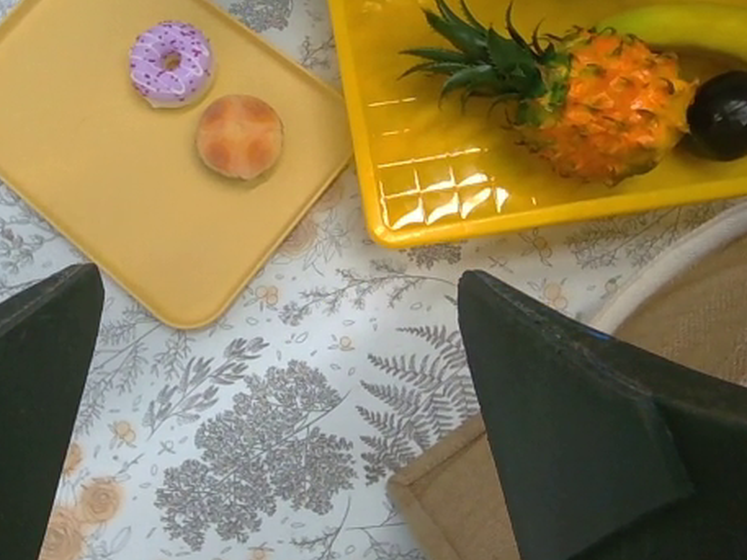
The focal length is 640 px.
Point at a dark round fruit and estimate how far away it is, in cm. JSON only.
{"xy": [736, 113], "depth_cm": 43.3}
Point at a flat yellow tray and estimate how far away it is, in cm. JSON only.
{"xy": [85, 168], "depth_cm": 51.4}
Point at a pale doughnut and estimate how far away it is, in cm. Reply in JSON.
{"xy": [239, 139], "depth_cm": 47.3}
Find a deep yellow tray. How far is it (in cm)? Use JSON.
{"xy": [427, 209], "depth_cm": 48.7}
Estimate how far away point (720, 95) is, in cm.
43.8
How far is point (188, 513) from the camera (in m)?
0.45
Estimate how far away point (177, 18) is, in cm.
54.0
